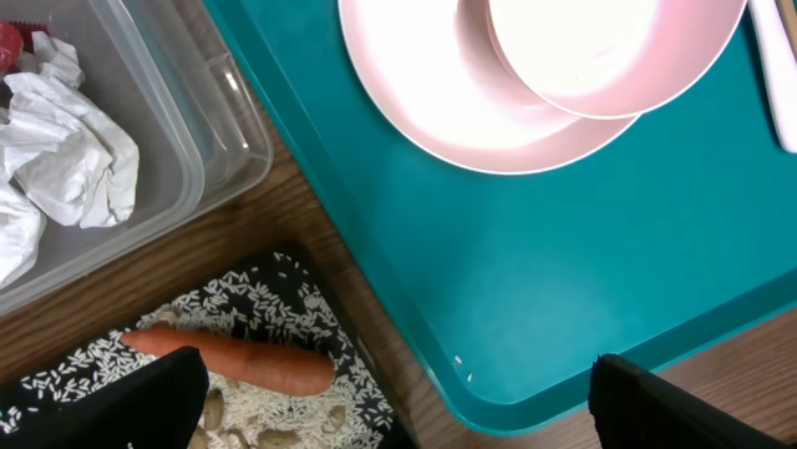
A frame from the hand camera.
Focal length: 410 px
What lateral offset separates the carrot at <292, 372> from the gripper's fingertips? left 65 millimetres
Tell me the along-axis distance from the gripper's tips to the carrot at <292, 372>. approximately 110 millimetres
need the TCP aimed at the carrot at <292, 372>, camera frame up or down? down
